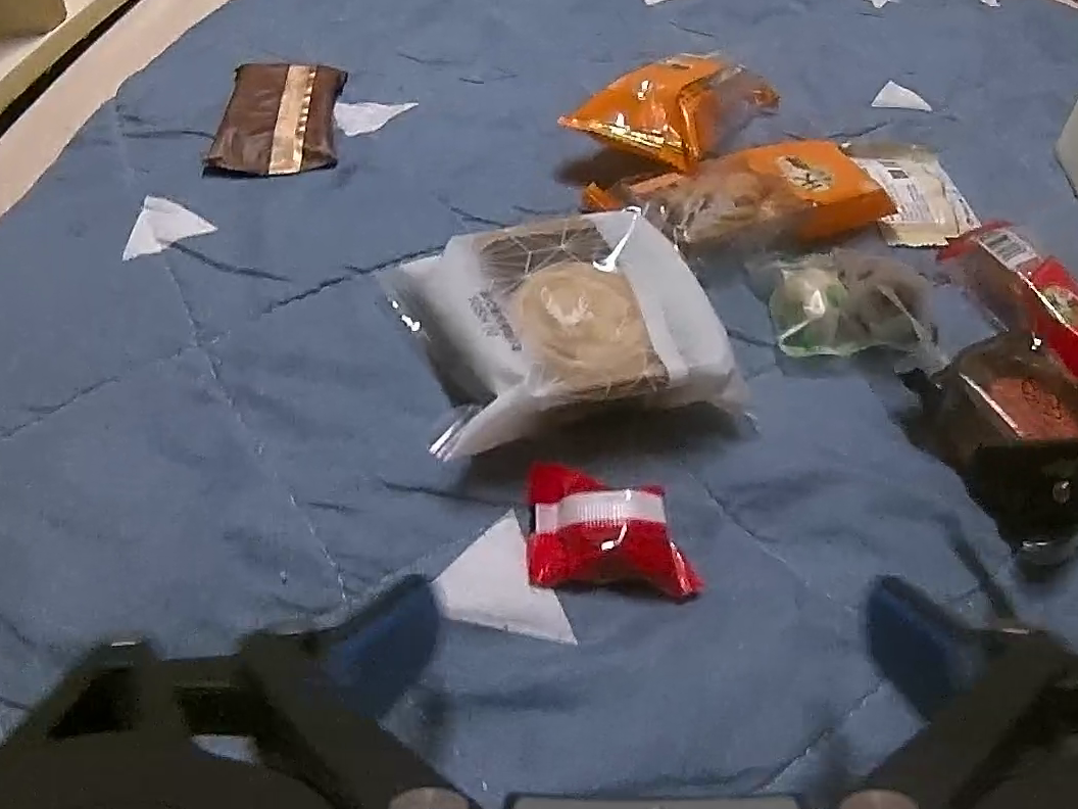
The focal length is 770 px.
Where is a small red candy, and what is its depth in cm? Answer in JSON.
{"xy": [605, 533], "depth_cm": 19.7}
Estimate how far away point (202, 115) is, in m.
0.277
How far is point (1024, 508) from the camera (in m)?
0.219
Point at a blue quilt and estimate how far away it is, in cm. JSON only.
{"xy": [144, 400], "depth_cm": 19.7}
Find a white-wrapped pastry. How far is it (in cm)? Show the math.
Pixel: (575, 318)
Endpoints: (429, 352), (708, 303)
Span in pixels = sqrt((708 - 429)**2 + (352 - 303)**2) = 283 px
True span ~ 8.7 cm
Distance from the camera = focal length * true span / span in pixels = 770 * 8.7 / 283 = 23.7 cm
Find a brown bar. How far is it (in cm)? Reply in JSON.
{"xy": [279, 133], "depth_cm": 27.4}
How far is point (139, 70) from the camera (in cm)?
29.2
